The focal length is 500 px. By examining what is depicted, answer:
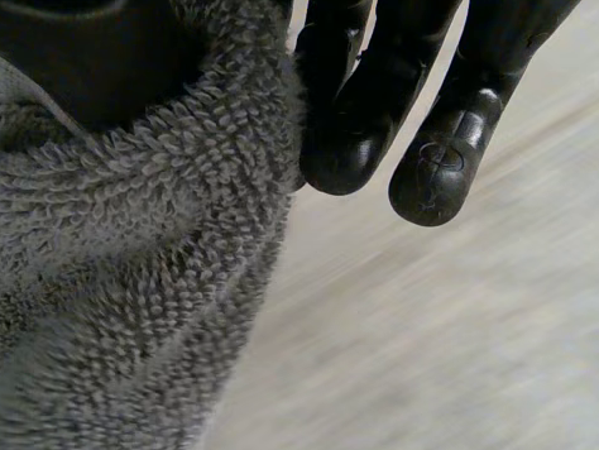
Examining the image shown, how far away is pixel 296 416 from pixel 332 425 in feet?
0.125

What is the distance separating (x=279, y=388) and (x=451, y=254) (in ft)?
0.780

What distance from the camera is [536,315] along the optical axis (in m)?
0.527

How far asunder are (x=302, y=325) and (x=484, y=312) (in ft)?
0.632

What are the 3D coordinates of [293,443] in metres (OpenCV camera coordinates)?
(-0.006, 0.221, 0.502)

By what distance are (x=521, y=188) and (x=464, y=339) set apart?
0.187 metres

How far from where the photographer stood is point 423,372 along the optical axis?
517mm

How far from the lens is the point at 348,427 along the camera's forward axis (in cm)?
50.4

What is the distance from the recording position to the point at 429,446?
1.608 ft

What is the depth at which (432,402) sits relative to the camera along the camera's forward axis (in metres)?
0.506

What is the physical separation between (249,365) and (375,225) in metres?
0.213

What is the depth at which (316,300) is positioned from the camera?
21.92 inches

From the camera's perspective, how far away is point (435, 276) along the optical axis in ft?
1.816

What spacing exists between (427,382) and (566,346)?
0.143 meters

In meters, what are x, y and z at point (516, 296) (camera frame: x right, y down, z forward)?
(0.228, 0.075, 0.536)

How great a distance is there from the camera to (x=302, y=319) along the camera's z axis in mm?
550

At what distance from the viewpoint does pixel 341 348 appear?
0.534 metres

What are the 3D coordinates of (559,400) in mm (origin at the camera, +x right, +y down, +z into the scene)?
(253, 171, 495)
